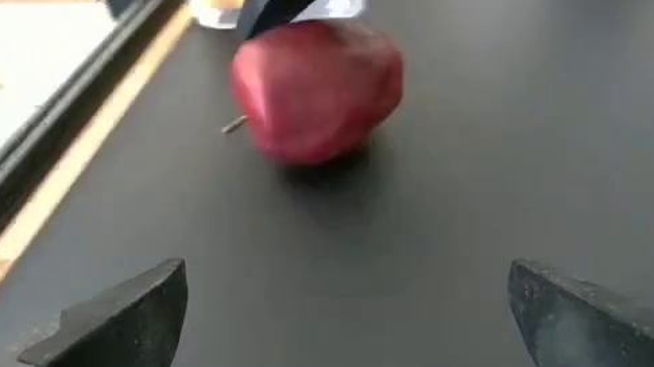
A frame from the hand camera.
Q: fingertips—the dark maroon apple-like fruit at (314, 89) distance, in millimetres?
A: 95
